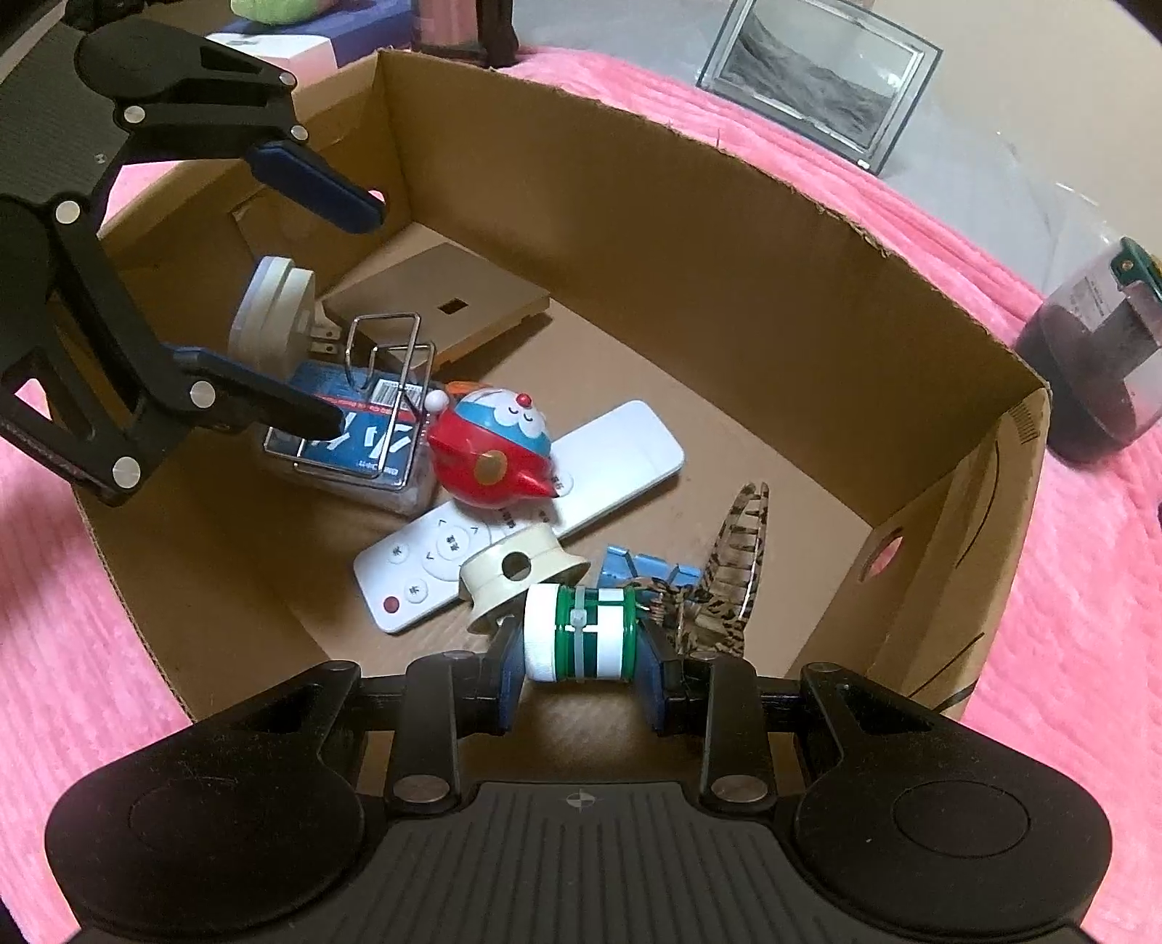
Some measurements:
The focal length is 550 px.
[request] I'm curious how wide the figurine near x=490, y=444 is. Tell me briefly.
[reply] Roughly 1.7 in.
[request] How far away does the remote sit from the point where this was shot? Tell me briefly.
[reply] Depth: 8.8 in.
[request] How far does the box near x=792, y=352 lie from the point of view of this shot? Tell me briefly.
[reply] It's about 7.7 in away.
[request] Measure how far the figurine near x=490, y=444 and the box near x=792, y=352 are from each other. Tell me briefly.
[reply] They're about 4.7 in apart.
